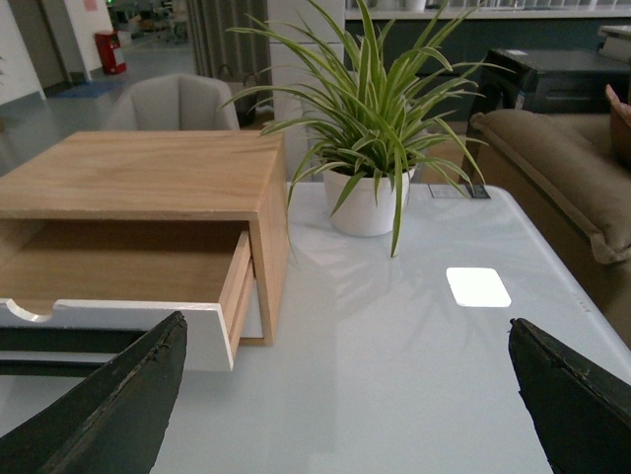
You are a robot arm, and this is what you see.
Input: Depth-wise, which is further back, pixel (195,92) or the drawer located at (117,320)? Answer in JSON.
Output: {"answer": "pixel (195,92)"}
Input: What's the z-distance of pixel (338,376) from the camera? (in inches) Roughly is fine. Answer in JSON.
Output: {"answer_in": 19}
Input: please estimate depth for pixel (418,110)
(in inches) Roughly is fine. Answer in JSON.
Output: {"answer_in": 26}
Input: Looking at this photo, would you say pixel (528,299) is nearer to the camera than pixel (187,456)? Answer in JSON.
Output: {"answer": false}
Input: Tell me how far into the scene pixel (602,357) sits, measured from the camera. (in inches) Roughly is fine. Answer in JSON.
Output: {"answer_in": 20}
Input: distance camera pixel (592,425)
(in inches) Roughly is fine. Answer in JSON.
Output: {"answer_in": 3}
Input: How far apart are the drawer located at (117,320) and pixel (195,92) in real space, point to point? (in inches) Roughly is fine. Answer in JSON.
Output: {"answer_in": 43}
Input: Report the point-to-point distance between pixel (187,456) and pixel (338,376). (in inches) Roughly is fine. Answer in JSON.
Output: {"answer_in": 8}
